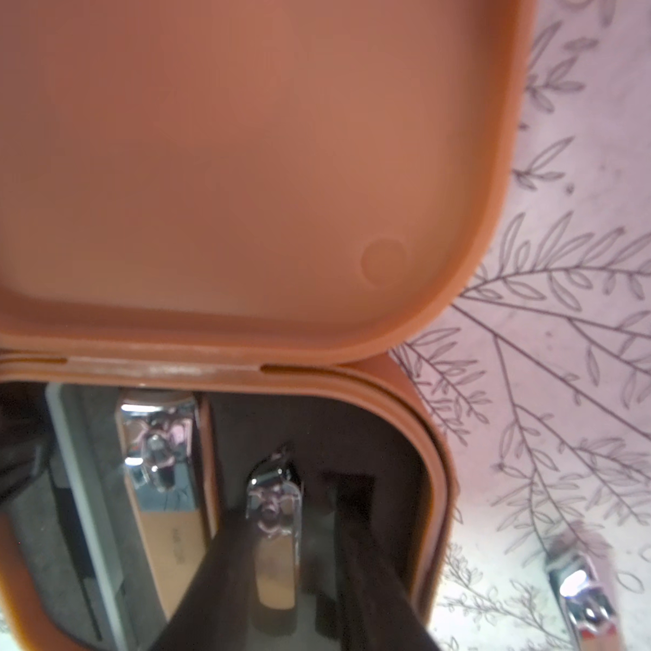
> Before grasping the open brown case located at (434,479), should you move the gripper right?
Yes
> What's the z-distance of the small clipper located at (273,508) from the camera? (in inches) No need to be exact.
~3 in
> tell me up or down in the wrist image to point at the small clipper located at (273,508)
Up
